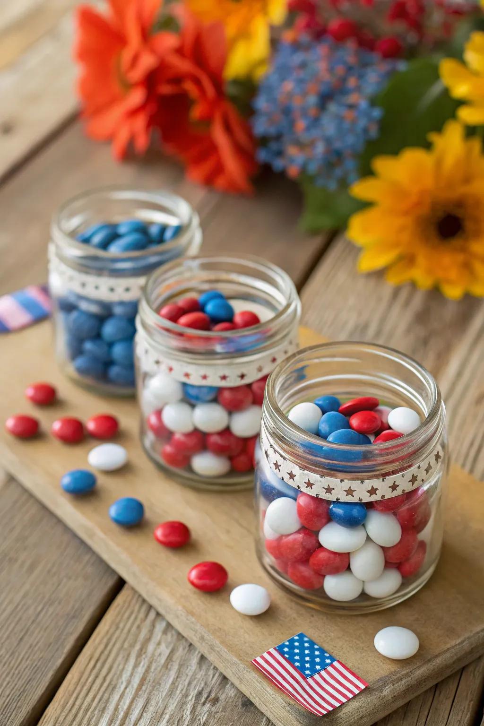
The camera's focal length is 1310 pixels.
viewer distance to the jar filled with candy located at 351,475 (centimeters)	42.3
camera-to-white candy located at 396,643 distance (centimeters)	43.3
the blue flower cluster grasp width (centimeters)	7.0
